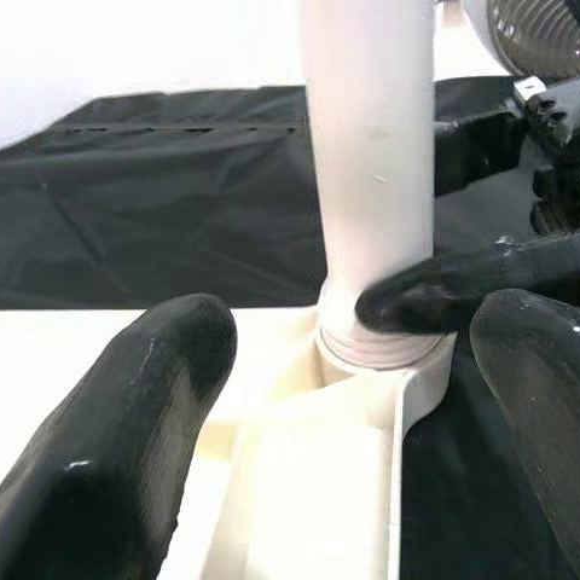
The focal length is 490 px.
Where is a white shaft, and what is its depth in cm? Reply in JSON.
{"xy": [369, 47], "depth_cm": 13.3}
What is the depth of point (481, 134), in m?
0.20
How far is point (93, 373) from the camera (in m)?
0.07
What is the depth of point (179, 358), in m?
0.07
